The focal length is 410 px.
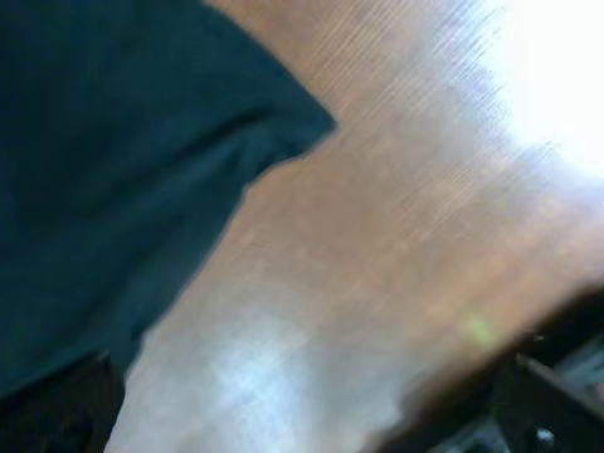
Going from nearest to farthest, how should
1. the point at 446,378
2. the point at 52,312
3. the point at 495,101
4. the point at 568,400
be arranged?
the point at 568,400
the point at 495,101
the point at 52,312
the point at 446,378

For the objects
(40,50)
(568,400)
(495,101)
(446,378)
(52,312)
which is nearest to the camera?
(568,400)

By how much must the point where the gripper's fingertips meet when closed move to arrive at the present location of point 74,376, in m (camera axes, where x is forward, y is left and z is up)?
(-0.015, 0.046, 0.005)

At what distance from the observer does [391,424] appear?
326mm

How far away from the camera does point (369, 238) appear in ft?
0.77

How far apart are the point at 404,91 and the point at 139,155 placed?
13.2cm

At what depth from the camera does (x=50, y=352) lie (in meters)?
0.26

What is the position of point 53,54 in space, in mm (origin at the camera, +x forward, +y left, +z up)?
(175, 106, 74)

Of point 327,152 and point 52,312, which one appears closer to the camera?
point 327,152

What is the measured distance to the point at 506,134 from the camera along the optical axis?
0.684ft

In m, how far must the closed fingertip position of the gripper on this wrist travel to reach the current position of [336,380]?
0.21

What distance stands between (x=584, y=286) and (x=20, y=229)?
0.34 metres

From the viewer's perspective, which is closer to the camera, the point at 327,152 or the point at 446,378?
the point at 327,152

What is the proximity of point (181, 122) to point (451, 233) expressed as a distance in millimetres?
159

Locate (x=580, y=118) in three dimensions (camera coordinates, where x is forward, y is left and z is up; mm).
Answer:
(207, -144, 56)

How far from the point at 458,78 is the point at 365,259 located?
4.30 inches

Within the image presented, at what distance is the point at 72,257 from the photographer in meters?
0.23

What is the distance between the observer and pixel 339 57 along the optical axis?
184 mm

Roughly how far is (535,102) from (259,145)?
0.458 ft

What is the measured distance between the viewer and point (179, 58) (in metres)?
0.18

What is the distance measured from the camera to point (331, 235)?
232 mm

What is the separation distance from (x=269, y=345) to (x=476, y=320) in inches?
5.53

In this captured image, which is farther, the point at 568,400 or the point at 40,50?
the point at 40,50

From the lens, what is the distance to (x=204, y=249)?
0.23 meters

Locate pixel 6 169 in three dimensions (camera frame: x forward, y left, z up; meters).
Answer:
(0.198, 0.143, 0.028)

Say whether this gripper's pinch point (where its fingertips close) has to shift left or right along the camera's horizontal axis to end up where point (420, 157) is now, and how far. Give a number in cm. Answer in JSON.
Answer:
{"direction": "right", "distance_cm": 6.1}

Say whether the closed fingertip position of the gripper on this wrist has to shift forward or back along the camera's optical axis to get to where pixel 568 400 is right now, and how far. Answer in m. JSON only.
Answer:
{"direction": "back", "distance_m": 0.024}
